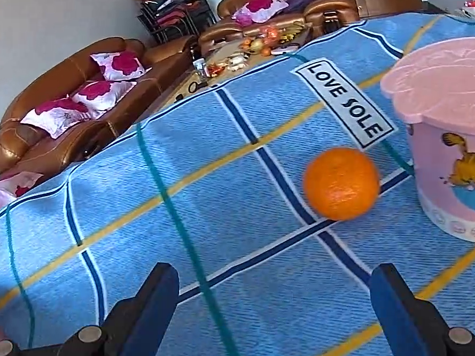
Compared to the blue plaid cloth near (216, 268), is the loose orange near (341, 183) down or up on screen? up
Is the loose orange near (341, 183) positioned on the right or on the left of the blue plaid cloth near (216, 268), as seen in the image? right
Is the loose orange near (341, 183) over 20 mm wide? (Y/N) Y
